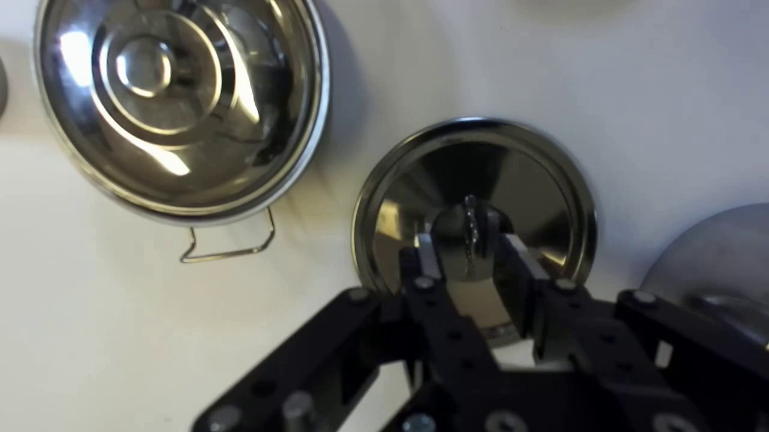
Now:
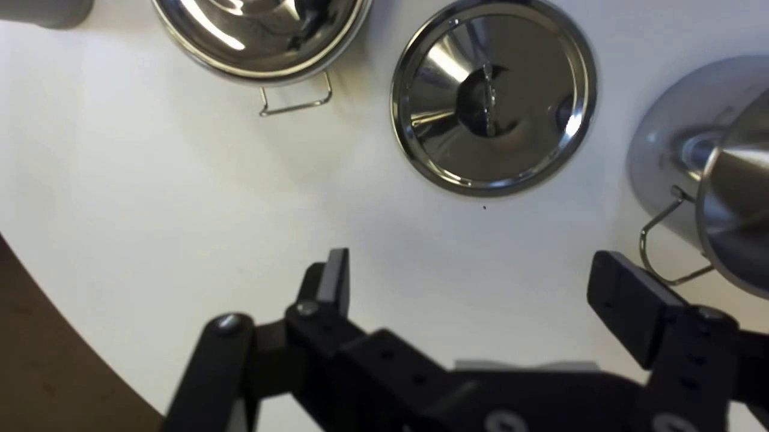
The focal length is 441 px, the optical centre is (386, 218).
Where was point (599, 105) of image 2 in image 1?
[598, 250]
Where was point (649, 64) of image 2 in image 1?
[657, 205]
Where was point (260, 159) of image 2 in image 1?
[195, 289]
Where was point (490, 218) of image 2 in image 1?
hidden
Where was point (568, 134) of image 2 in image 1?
hidden
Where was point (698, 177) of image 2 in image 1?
hidden
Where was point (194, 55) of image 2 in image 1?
[101, 187]
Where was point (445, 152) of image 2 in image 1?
hidden
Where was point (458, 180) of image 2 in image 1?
hidden
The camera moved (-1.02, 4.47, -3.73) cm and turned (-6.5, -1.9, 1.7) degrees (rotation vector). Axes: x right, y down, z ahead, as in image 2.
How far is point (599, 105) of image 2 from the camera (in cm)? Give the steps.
Match in image 1: (598, 250)
Lens distortion: small
Without the rotation = (598, 250) rotated by (6.5, 1.9, -1.7) degrees = (616, 193)
Parallax in y = 193 - 105 = 88 px
Pixels from centre = 193 - 218 = -25 px
Depth = (focal length * move down - pixels from centre * move ahead) / parallax = (441 * 4.47 - (-25) * (-3.73)) / 88 = (1971.27 - 93.25) / 88 = 1878.02 / 88 = 21.3 cm
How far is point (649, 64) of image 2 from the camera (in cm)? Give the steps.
Match in image 1: (657, 205)
Lens distortion: small
Without the rotation = (657, 205) rotated by (6.5, 1.9, -1.7) degrees = (679, 145)
Parallax in y = 145 - 64 = 81 px
Pixels from centre = 145 - 218 = -73 px
Depth = (focal length * move down - pixels from centre * move ahead) / parallax = (441 * 4.47 - (-73) * (-3.73)) / 81 = (1971.27 - 272.29) / 81 = 1698.98 / 81 = 21.0 cm
